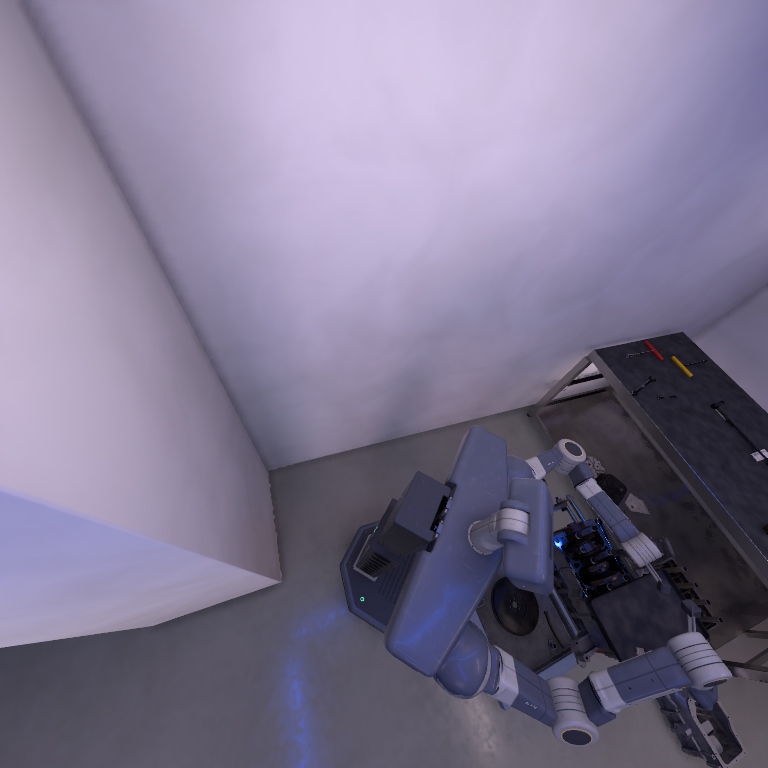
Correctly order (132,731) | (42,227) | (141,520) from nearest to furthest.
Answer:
(42,227), (141,520), (132,731)

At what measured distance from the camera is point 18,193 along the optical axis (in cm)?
37.0

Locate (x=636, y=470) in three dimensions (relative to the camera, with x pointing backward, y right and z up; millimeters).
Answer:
(-2324, 1823, -625)

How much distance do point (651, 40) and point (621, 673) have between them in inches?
54.05

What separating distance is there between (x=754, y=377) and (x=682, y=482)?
858 millimetres

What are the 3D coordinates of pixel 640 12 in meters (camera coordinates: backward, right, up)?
(-0.681, 0.543, 0.786)

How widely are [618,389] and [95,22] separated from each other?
2312 mm

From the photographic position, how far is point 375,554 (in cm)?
105.5

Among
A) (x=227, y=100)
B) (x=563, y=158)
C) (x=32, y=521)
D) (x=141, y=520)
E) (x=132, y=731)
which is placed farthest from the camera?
(x=132, y=731)

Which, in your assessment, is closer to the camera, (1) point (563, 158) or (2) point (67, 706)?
(1) point (563, 158)

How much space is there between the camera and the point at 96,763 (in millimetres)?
1337

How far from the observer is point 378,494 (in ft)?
6.87

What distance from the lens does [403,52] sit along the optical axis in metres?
0.62

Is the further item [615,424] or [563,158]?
[615,424]

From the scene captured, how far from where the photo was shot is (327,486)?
2080 mm

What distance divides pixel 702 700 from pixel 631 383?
1.55 metres

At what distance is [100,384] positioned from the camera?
0.46 meters

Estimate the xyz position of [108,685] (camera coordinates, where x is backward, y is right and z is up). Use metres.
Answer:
(-1.465, -1.254, -1.373)

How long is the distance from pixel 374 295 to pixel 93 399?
83.7 centimetres

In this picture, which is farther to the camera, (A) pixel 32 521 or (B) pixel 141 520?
(B) pixel 141 520

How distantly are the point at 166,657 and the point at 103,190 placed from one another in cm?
199.0

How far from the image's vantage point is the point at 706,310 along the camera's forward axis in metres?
2.14

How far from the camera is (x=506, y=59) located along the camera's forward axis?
2.221 ft
